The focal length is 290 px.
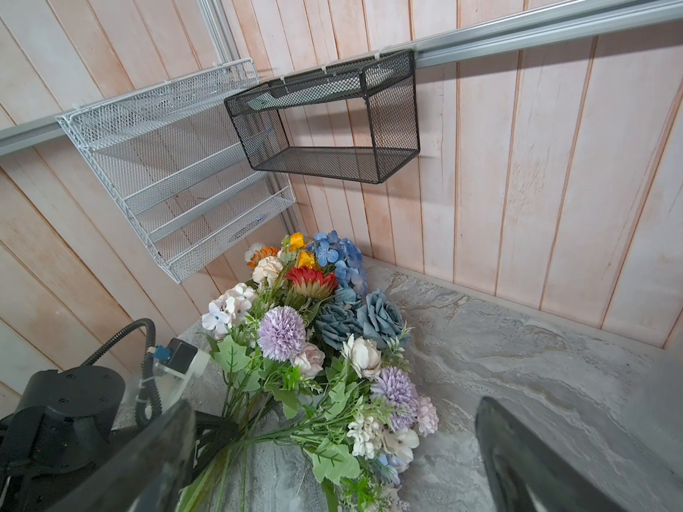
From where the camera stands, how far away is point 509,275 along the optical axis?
1.658 ft

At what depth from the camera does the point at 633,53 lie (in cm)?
29.4

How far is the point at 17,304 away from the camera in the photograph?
1.596 feet

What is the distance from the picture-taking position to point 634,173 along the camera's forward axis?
340 mm

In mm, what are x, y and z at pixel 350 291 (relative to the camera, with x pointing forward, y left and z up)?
(472, -13, -54)

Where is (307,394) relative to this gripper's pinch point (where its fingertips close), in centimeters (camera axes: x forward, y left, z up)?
(28.2, 4.2, -12.1)

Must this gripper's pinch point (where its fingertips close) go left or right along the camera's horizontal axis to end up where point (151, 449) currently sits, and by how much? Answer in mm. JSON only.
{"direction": "left", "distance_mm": 44}

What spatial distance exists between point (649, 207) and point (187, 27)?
2.689ft

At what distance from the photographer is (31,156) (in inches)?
18.03

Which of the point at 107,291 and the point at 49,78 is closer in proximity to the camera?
the point at 49,78

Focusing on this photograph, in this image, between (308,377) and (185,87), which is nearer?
(308,377)

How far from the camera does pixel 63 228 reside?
50.8cm

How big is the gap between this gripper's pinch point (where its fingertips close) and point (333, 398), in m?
0.281

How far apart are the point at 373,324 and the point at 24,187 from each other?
61.5 centimetres

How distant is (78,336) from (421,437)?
26.14 inches

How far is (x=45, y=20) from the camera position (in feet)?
1.437

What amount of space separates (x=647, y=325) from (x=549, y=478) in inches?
20.13

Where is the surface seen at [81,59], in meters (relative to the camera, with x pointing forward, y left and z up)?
(0.478, 0.454, 0.323)

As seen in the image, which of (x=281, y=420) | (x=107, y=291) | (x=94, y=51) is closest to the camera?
(x=281, y=420)

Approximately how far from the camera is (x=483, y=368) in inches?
16.68

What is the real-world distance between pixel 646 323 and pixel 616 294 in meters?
0.050

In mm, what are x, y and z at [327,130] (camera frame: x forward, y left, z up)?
(602, 32, 249)

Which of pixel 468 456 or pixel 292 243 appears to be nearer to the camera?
pixel 468 456

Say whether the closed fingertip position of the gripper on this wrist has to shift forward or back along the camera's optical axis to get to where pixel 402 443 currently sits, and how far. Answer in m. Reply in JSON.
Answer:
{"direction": "forward", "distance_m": 0.243}

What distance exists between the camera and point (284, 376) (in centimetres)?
36.5

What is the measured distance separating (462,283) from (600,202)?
0.831 feet

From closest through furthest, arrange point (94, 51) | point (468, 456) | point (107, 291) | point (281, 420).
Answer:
point (468, 456) → point (281, 420) → point (94, 51) → point (107, 291)
